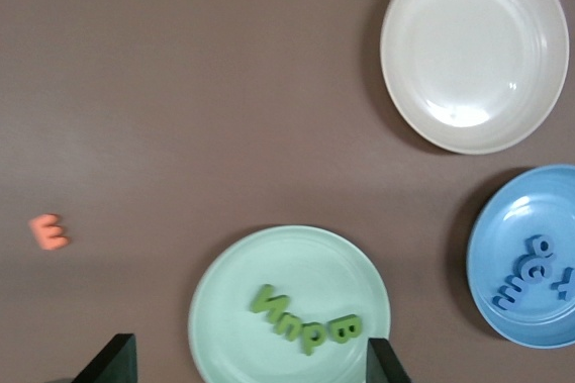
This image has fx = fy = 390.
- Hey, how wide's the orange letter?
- 2.7 centimeters
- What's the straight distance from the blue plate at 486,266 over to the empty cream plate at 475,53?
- 22.6 centimeters
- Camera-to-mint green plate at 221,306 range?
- 39.2 centimeters
